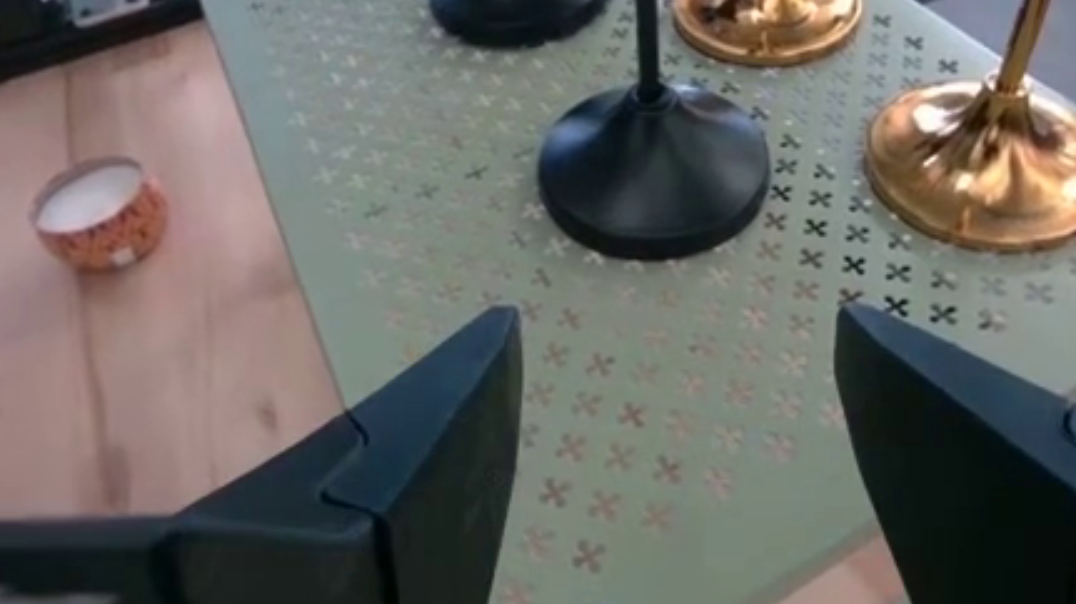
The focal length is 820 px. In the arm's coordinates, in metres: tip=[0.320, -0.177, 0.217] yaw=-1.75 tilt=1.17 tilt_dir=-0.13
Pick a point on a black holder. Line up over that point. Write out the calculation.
Black holder: pixel (655, 153)
Spot straight below the gripper: (710, 578)
Offset right in the picture ~ -0.007 m
Offset up in the picture ~ 0.103 m
Picture right, in the arm's axes = (cos(yaw), sin(yaw)) = (cos(-1.75), sin(-1.75)) = (-0.178, -0.984)
Picture up, in the arm's axes = (-sin(yaw), cos(yaw)) = (0.984, -0.178)
Move = offset right * picture right + offset up * picture up = -0.007 * (-0.178, -0.984) + 0.103 * (0.984, -0.178) = (0.103, -0.011) m
Goal = tip + move = (0.320, -0.177) + (0.103, -0.011) = (0.423, -0.188) m
Length of the move = sqrt(0.103**2 + (-0.011)**2) = 0.104 m
Lined up already (within 0.02 m)? 0.104 >= 0.02, so no
